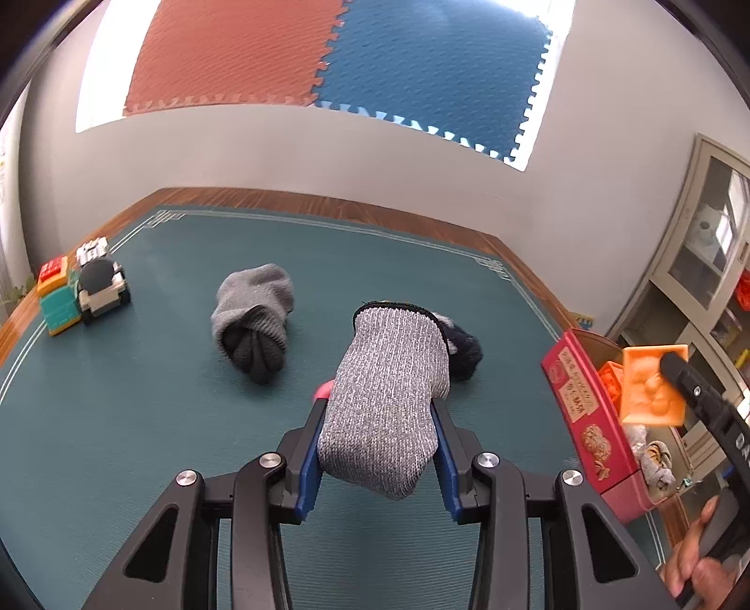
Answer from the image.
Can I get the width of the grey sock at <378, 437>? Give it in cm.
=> 4 cm
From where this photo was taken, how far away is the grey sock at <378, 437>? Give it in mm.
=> 89 mm
